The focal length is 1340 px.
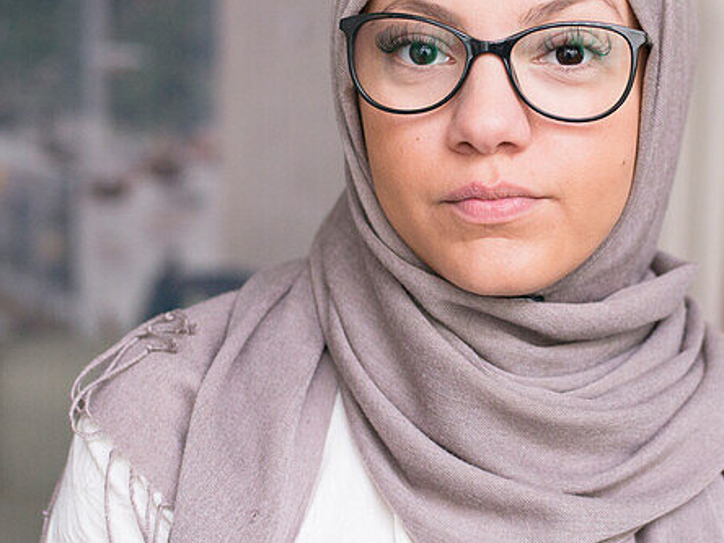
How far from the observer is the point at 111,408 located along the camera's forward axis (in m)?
1.05

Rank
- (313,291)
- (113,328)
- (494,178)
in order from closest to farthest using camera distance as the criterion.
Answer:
(494,178)
(313,291)
(113,328)

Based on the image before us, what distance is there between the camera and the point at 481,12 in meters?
0.94

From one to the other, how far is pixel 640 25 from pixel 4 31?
3.37 metres

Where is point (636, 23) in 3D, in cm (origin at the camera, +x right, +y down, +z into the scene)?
(21, -19, 99)

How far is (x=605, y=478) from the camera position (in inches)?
40.9

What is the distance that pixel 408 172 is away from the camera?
0.96 metres

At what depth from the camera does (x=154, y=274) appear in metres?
4.21

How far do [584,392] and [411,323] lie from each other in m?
0.15

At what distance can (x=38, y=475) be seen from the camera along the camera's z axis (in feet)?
10.3

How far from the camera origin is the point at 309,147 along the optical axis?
13.7ft

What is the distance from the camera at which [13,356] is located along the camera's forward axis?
10.5ft

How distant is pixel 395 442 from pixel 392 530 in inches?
2.9

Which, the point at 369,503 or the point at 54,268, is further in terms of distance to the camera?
the point at 54,268

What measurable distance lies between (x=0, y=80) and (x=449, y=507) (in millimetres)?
3365

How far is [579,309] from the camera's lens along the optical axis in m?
1.03

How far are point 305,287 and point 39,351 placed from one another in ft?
7.21

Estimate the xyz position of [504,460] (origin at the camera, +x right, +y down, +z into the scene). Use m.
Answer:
(0.11, 0.15, 1.03)

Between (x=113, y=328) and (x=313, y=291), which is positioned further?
(x=113, y=328)

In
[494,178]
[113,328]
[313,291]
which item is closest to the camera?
[494,178]

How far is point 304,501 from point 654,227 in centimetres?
36

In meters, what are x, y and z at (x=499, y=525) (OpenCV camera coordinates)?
(0.11, 0.19, 1.01)
